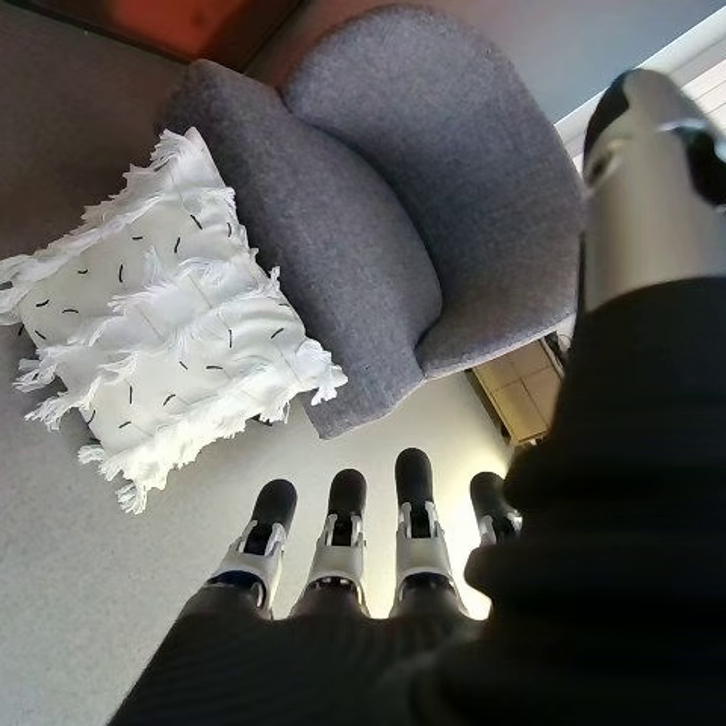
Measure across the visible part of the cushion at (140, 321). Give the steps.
Actual size ≈ 34.6 cm
Edge pixels: (82, 224), (213, 442)
Apparent size = sqrt((213 - 82)^2 + (442 - 224)^2) = 254 px
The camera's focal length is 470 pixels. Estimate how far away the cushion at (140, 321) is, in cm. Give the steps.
Depth = focal length * actual size / apparent size = 470 * 34.6 / 254 = 64.0 cm
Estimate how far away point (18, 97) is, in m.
0.87
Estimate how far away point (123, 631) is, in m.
0.65
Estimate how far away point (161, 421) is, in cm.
65.7
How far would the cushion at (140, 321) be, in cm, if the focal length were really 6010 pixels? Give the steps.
Depth = focal length * actual size / apparent size = 6010 * 34.6 / 254 = 818.7 cm
